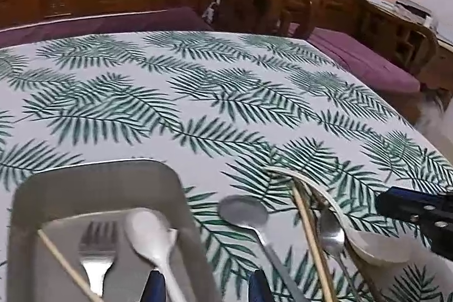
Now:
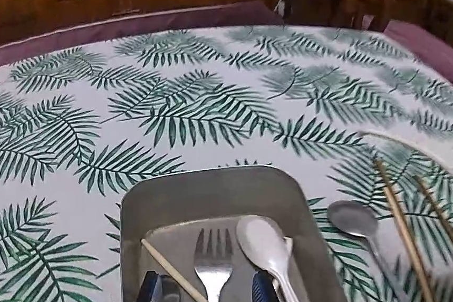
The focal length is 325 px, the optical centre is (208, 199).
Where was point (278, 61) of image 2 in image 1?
[190, 65]
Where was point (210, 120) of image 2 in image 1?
[113, 120]
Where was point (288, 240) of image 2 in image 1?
[173, 231]
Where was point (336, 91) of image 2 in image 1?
[244, 93]
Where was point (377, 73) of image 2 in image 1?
[290, 77]
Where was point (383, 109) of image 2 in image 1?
[291, 110]
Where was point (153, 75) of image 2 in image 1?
[67, 77]
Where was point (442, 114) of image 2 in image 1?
[354, 115]
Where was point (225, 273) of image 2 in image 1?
[107, 263]
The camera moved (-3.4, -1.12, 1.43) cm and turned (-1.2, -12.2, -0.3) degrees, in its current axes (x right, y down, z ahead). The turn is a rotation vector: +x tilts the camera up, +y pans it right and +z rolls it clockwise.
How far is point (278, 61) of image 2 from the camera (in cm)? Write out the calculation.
In image 1: (190, 65)
Lens distortion: too large to triangulate
Depth ≈ 48.1 cm
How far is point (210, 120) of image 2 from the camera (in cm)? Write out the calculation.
In image 1: (113, 120)
Lens distortion: too large to triangulate
Depth ≈ 35.7 cm
